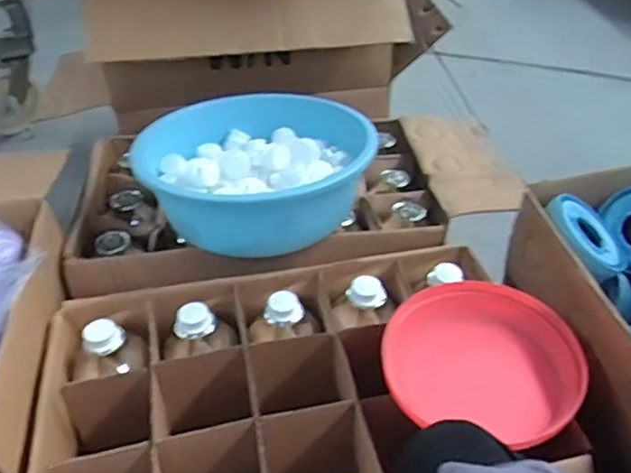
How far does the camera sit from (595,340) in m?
0.732

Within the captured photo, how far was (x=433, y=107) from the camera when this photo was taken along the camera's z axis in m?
1.910

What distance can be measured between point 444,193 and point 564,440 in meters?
0.437

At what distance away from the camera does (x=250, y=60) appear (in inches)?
48.07

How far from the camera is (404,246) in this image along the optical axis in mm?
976

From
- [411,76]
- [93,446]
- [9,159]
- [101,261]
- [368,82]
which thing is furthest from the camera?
[411,76]

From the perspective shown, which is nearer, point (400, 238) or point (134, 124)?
point (400, 238)

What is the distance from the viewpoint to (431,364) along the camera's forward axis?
743 mm

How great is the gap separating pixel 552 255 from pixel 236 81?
745mm

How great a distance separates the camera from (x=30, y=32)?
155.5 cm

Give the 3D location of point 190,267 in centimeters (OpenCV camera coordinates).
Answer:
(-19.0, 4.7, 95.2)

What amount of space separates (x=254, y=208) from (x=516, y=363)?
1.295ft

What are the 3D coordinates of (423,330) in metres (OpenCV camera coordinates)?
(0.135, 0.116, 0.772)

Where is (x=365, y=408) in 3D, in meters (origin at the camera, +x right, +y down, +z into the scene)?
(0.058, 0.199, 0.727)

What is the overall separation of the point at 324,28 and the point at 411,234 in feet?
1.427

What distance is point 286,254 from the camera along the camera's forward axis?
96.0cm

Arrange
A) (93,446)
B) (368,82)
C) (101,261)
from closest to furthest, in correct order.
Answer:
(93,446) < (101,261) < (368,82)

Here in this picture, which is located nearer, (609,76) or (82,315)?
(82,315)

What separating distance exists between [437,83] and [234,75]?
35.21 inches

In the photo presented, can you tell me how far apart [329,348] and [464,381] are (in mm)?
190

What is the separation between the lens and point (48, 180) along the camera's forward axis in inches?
41.85

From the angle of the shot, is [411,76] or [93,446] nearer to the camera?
[93,446]

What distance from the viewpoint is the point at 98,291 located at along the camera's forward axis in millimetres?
942
